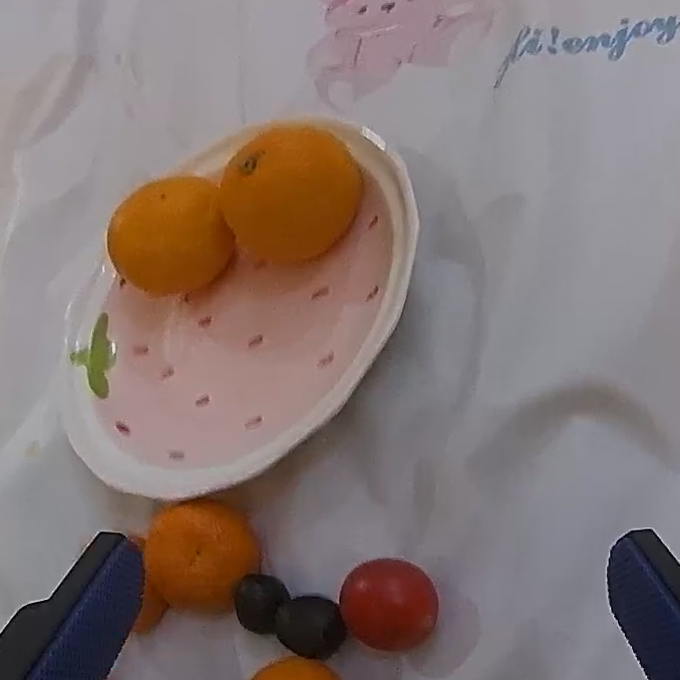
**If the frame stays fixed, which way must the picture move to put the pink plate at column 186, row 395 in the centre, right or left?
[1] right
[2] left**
1

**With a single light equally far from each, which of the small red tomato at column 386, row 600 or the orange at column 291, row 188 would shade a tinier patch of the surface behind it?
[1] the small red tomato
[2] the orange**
1

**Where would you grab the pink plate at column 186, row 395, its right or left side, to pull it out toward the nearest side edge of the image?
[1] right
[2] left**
2

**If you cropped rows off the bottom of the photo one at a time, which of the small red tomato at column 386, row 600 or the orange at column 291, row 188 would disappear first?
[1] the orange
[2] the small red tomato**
2

